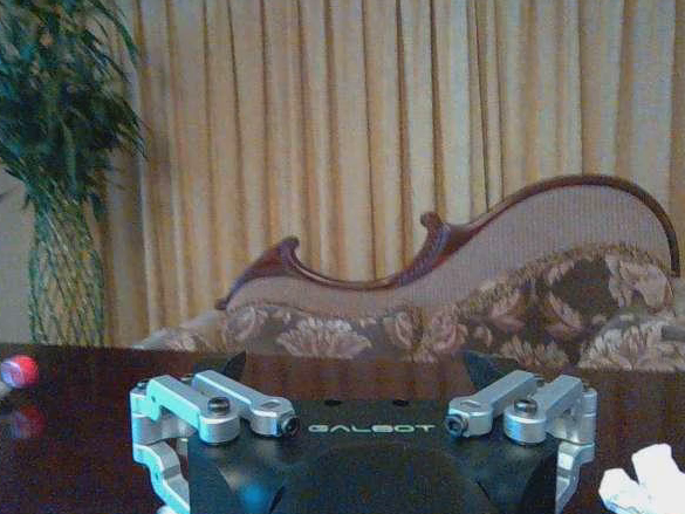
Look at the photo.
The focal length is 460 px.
Prompt: Less than 0.42 metres from the camera: is that where the point at (645,321) is? Yes or no?
Response: no

Prompt: Looking at this photo, what's the depth of the point at (232,15)? (Unit: meters) Reply in plain English.
Response: The estimated depth of the point at (232,15) from the camera is 2.38 metres.

Prompt: depth of the point at (158,261)
(Unit: meters) Reply in plain English.
Response: The estimated depth of the point at (158,261) from the camera is 2.63 metres.

Prompt: If you measured from the camera, would the point at (444,180) or the point at (328,290) be closer? Reply in plain English.
Response: Looking at the point at (444,180) and the point at (328,290), what sits nearer the lens is the point at (328,290).

Prompt: In this picture, how far from the camera is the point at (344,117)? (Unit: meters) Reply in plain English.
Response: The picture puts the point at (344,117) at a depth of 2.29 metres.

